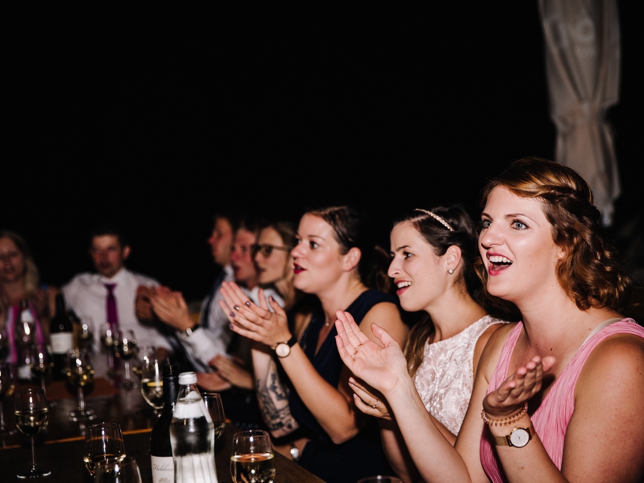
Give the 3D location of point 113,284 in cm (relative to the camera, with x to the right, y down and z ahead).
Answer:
(-167, 35, 490)

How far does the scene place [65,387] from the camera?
9.95ft

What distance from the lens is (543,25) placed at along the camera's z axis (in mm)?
4240

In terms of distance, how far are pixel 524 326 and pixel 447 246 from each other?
558 mm

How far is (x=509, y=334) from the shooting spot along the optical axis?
191 centimetres

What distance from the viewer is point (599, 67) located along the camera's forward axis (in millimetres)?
4225

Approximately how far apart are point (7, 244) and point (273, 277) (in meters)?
2.11

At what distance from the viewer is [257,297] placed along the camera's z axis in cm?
416

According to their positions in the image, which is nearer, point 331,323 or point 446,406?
point 446,406

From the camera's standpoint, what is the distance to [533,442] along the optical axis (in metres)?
1.40

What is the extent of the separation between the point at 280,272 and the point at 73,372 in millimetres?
1715

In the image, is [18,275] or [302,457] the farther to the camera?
[18,275]

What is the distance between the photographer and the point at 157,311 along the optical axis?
3.23 meters

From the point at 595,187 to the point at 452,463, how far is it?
3.24m

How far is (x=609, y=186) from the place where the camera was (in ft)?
14.5

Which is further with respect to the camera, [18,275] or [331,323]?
[18,275]

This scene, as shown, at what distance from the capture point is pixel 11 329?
4.25 metres

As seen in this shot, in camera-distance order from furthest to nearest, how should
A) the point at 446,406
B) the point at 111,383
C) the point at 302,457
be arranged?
1. the point at 111,383
2. the point at 302,457
3. the point at 446,406

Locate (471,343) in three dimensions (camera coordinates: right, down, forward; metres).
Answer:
(0.54, 0.37, 2.21)

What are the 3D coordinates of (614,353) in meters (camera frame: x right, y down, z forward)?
(0.69, 0.27, 1.46)

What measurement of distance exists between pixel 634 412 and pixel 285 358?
1243 millimetres

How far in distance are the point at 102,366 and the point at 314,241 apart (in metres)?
1.65

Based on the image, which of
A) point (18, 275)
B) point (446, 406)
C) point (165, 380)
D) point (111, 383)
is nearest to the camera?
point (165, 380)
